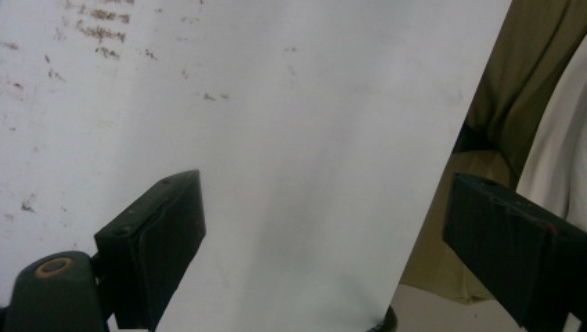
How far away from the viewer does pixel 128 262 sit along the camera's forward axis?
0.063 meters

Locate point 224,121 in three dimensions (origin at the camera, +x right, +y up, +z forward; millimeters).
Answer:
(-45, 29, 196)

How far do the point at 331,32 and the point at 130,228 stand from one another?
16.9 cm

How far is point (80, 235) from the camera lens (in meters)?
0.204

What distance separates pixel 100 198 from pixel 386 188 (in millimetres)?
193

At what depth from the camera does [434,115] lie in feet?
0.650

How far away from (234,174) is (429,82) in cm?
14.2

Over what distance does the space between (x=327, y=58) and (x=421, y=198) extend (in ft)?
0.371

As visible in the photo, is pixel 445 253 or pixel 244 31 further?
pixel 445 253

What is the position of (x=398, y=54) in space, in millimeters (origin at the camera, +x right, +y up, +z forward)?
(67, 72, 192)

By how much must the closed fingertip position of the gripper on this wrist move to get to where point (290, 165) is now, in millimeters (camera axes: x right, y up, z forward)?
(-12, 8, 87)

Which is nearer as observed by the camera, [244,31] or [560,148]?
[244,31]

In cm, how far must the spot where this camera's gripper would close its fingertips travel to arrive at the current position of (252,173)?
9.5

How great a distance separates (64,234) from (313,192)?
173mm

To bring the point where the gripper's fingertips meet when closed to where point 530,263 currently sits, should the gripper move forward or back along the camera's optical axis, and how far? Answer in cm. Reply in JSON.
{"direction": "back", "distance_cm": 4.8}

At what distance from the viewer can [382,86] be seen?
195 millimetres

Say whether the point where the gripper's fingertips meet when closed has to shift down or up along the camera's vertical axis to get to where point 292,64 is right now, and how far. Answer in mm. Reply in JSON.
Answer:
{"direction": "up", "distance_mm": 73}

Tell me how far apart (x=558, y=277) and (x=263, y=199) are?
6.30 inches

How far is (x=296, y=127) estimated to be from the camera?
0.647 ft

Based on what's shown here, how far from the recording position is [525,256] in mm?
67

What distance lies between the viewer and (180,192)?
0.084 metres

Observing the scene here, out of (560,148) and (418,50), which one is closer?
(418,50)

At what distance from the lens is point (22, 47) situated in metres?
0.187

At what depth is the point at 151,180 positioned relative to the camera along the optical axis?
20.0 cm

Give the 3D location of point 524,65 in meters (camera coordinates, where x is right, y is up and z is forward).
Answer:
(0.232, 0.102, 0.301)

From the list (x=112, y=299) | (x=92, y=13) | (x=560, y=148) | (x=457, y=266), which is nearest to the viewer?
(x=112, y=299)

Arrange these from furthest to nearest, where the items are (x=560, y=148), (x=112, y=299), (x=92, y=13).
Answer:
(x=560, y=148)
(x=92, y=13)
(x=112, y=299)
